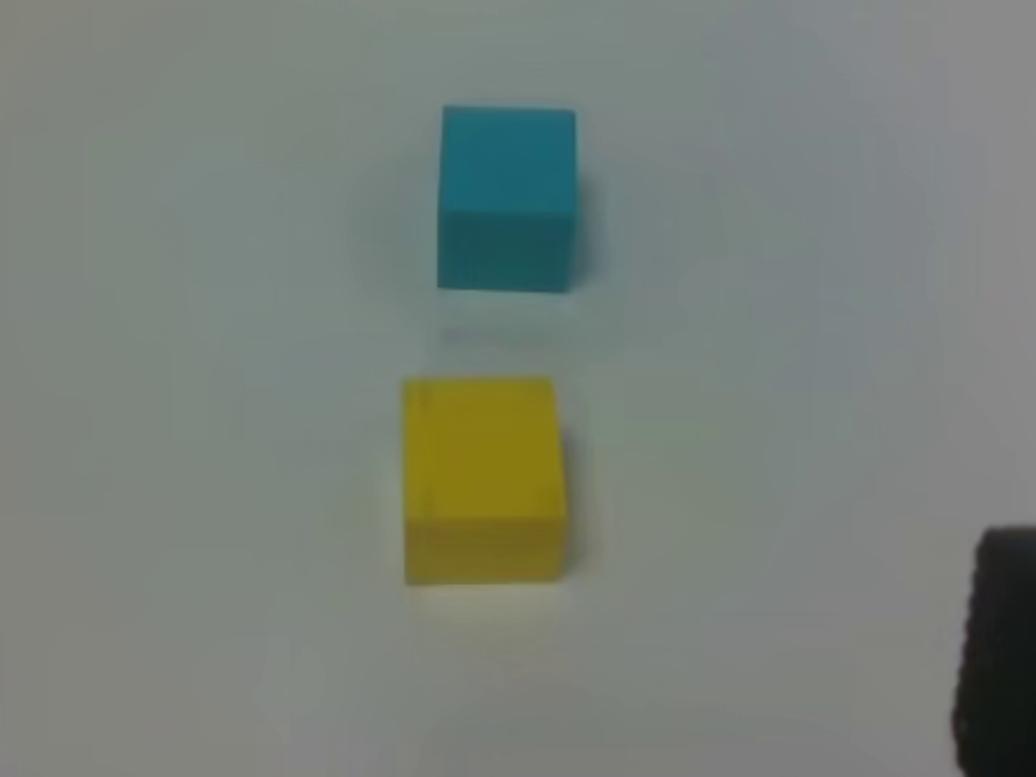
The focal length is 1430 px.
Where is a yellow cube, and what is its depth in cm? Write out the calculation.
Position in the image: (485, 478)
Opposite edges: (483, 379), (488, 584)
Apparent span = √((488 - 483)² + (584 - 379)²) = 205 px
True span ≈ 5.3 cm
Distance = focal length · true span / apparent span = 1430 · 5.3 / 205 = 37.0 cm
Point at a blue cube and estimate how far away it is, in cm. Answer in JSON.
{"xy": [504, 198], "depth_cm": 40.8}
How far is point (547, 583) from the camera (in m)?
0.37
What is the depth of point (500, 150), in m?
0.42
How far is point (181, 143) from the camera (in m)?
0.48
